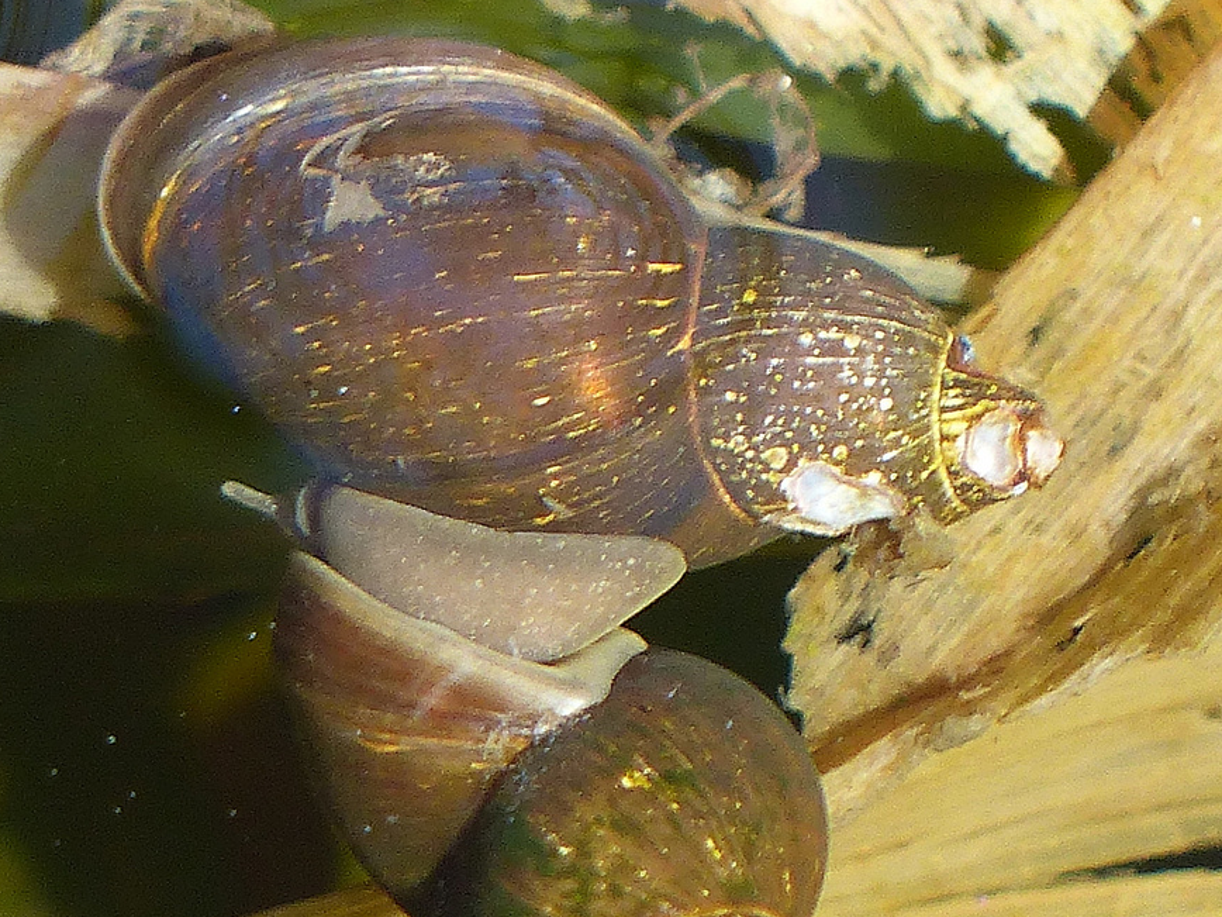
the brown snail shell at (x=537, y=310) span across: 1.9 centimeters
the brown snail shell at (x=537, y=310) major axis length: 4.3 centimeters
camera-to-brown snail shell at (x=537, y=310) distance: 6.2 centimeters
